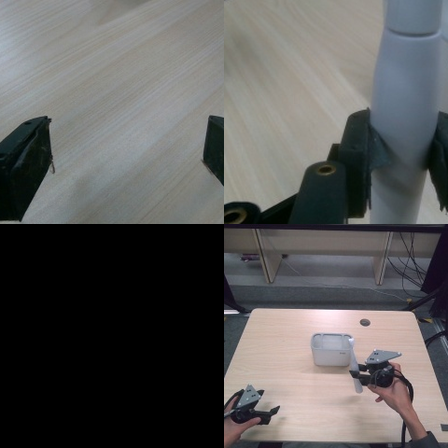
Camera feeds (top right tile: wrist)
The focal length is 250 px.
What is the distance between the camera and the spot at (355, 135)?
(A) 1.4 centimetres
(B) 8.2 centimetres
(C) 2.5 centimetres
(D) 4.6 centimetres
Answer: B
Tell me how far into the scene the spot at (329, 101) sits, measured from the camera.
(A) 30.0 centimetres
(B) 54.2 centimetres
Answer: A
How far away from the viewer does the spot at (393, 87) sit?
(A) 13.7 centimetres
(B) 24.3 centimetres
(C) 7.7 centimetres
Answer: C
